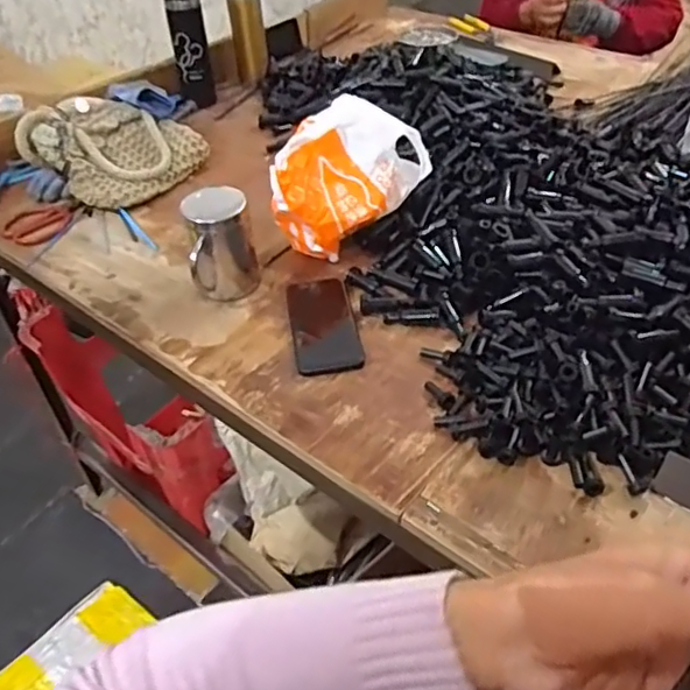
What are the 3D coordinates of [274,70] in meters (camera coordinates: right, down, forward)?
(-0.138, -0.539, 1.296)

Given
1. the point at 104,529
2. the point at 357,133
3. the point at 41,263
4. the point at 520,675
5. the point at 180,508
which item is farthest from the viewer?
the point at 104,529

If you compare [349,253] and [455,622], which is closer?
[455,622]

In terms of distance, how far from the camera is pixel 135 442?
3.422 ft

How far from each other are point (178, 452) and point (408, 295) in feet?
1.557

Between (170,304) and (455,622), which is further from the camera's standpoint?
(170,304)

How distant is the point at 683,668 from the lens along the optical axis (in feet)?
0.989

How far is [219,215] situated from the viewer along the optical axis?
2.507 ft

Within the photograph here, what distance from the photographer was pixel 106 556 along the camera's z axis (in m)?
1.382

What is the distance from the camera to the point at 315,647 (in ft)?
1.083

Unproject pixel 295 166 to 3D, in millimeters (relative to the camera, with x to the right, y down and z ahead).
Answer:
(-58, -208, 767)

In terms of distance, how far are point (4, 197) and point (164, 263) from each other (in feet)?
1.101

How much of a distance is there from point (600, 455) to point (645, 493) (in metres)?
0.051

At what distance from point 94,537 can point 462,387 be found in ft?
3.395

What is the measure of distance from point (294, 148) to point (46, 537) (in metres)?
1.065

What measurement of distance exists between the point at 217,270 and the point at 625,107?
0.756 metres

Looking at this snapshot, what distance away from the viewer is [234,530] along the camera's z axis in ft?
3.905

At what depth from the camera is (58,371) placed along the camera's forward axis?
1093 mm

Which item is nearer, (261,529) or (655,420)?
(655,420)

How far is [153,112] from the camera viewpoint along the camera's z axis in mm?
1050

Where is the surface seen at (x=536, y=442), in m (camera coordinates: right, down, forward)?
(0.182, 0.092, 0.626)

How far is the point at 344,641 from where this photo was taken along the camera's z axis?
32.1cm

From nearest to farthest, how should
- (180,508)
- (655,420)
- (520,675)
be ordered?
(520,675) < (655,420) < (180,508)
